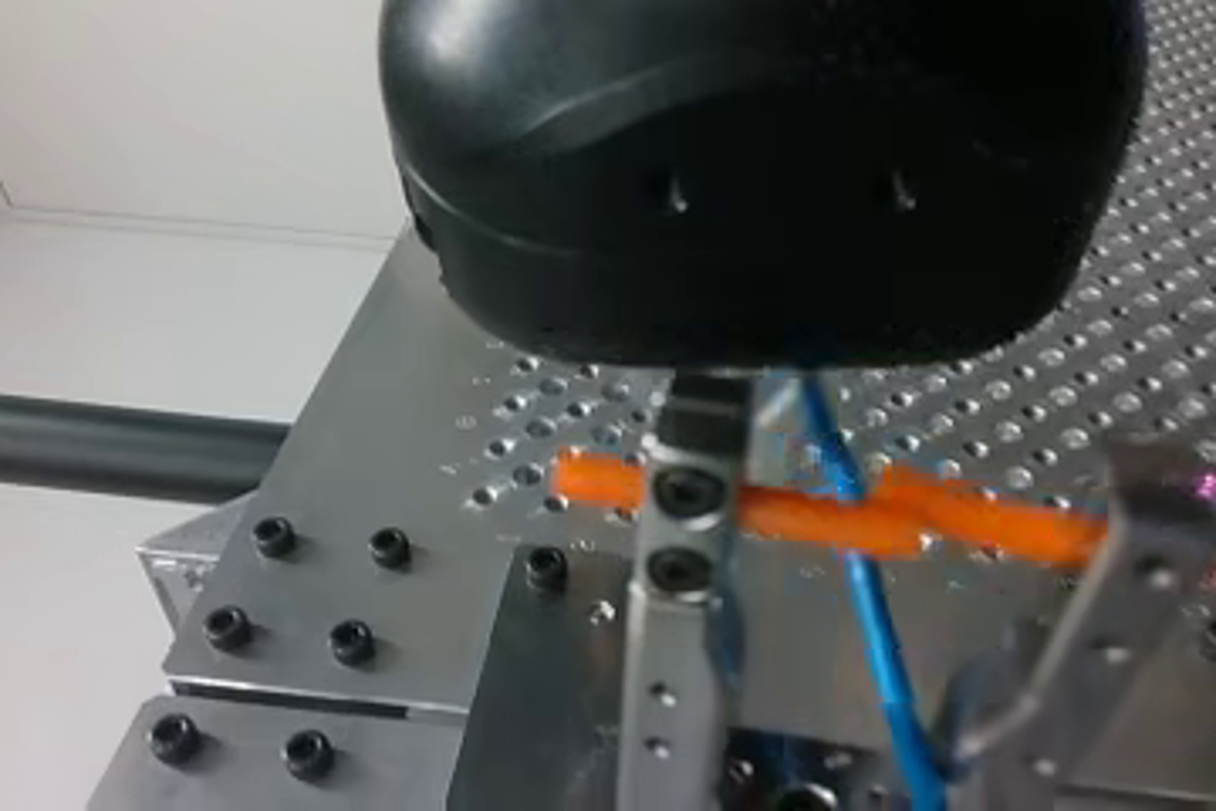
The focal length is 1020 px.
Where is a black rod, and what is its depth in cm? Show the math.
Position in the image: (15, 440)
Edges: (94, 492), (103, 405)
Size in the image = √((103 - 94)² + (492 - 405)²) = 87 px
Physical size ≈ 2.9 cm
Distance from the camera = focal length · physical size / size in the image = 1020 · 2.9 / 87 = 34.0 cm
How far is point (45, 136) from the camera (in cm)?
155.3
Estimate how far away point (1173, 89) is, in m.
0.509
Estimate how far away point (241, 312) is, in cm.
151.1
